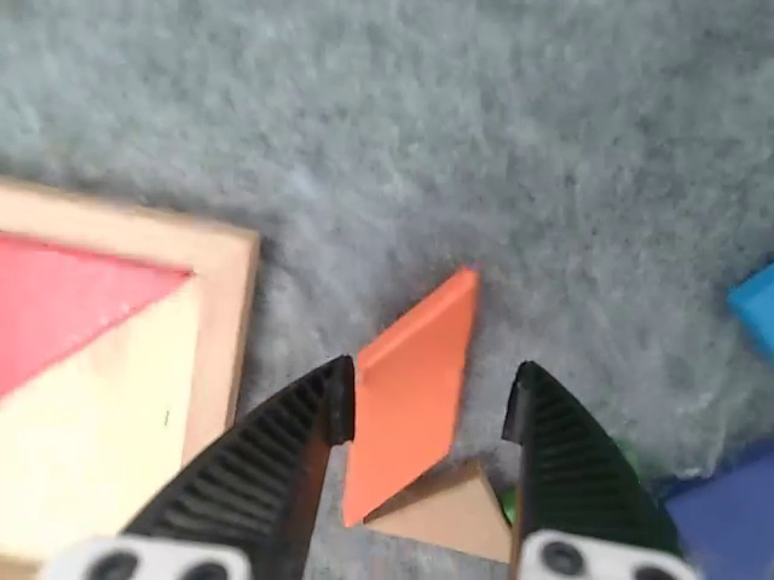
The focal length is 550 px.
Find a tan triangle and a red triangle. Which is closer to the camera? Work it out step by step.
Tan triangle: pixel (450, 510), depth ≈ 14.7 cm
Red triangle: pixel (63, 296), depth ≈ 12.7 cm
Depths: 12.7 < 14.7
Closer to the camera: red triangle
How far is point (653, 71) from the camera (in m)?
0.121
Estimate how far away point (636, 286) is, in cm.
13.5
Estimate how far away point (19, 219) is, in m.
0.122
